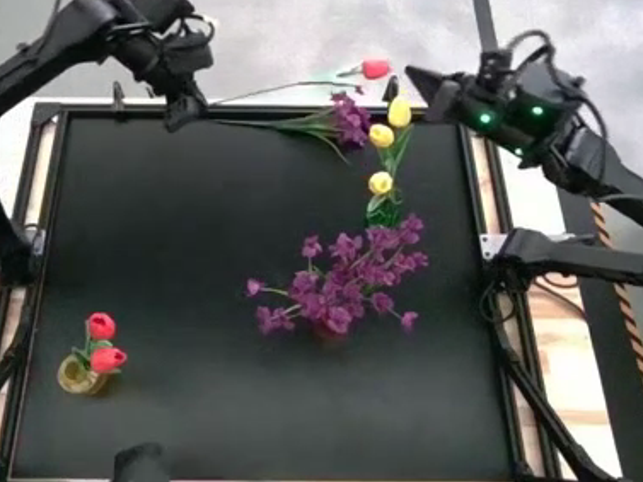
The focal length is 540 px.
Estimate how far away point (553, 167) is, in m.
0.671
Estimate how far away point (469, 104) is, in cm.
72.6
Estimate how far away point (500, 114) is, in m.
0.709
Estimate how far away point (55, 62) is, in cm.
67.9
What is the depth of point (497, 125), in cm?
71.1
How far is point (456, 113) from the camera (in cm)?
74.1
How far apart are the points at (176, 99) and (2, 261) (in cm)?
41.1
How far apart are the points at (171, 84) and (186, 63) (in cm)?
4.2
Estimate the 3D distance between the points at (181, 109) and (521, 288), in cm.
65.6
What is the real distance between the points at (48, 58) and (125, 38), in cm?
9.9
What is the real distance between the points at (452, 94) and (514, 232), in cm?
38.4
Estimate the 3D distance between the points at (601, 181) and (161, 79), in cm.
59.7
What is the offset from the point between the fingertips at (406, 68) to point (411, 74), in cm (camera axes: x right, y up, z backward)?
0.4, -1.0, 1.0
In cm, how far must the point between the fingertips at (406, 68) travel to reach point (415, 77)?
2.3
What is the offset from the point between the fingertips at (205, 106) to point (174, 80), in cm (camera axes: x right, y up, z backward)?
-3.8, 2.3, 9.5
